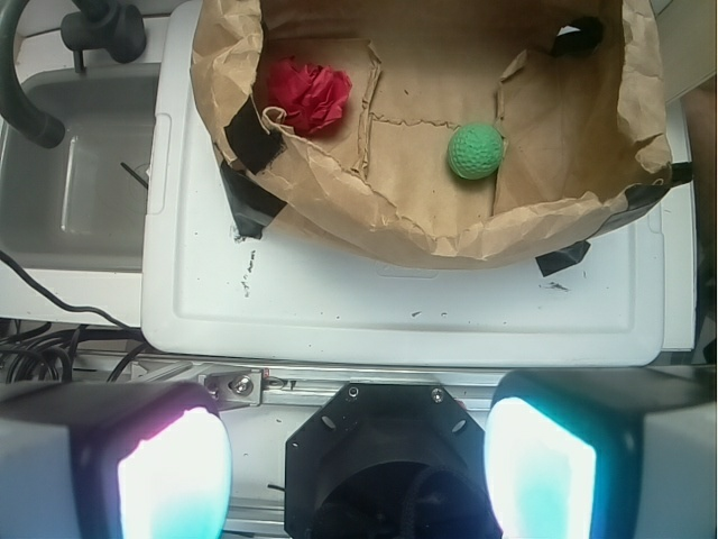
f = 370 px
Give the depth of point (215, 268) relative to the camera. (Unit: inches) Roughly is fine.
Its depth is about 11 inches.
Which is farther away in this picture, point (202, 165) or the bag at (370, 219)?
Point (202, 165).
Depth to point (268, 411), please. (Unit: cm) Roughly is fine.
Its depth is about 28 centimeters.
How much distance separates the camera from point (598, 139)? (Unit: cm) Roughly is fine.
That's 23 centimeters.
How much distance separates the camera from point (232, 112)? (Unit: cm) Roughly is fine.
Its depth is about 17 centimeters.
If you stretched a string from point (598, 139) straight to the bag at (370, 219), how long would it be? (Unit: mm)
I get 182 millimeters.
